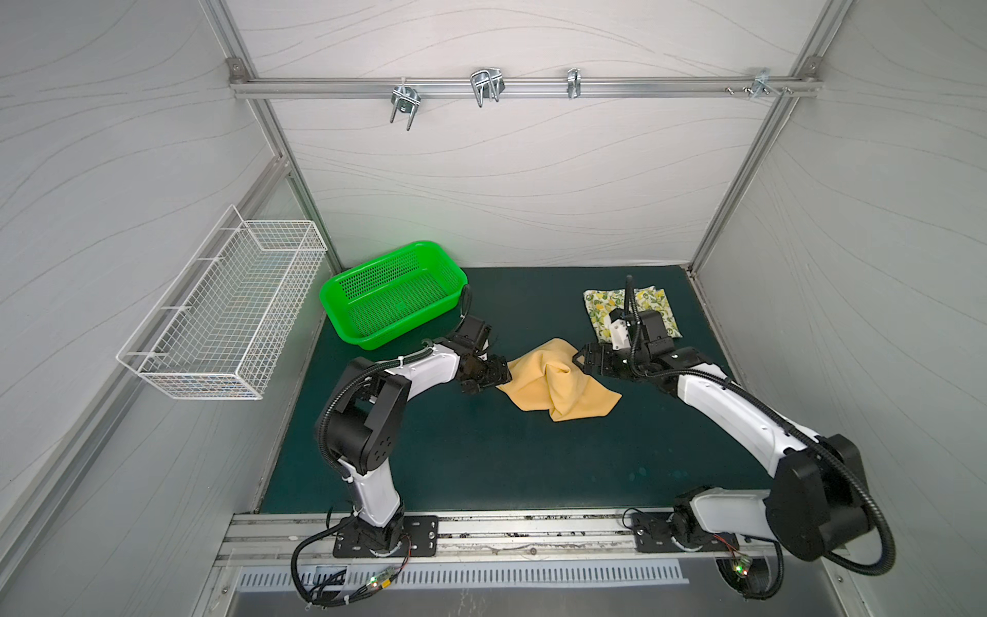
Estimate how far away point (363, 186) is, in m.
1.034
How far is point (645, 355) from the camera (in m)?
0.663
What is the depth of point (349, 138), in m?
0.932
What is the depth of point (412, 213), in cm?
110.0
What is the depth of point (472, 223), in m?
1.127
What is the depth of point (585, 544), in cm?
74.4
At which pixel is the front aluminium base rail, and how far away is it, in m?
(501, 540), 0.755 m
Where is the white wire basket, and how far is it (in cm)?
(247, 285), 76.5 cm
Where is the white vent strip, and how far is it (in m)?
(655, 572), 0.717 m
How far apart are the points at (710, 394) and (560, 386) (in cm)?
35.2
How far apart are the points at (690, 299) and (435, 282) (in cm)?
80.4
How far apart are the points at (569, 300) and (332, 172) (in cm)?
75.6
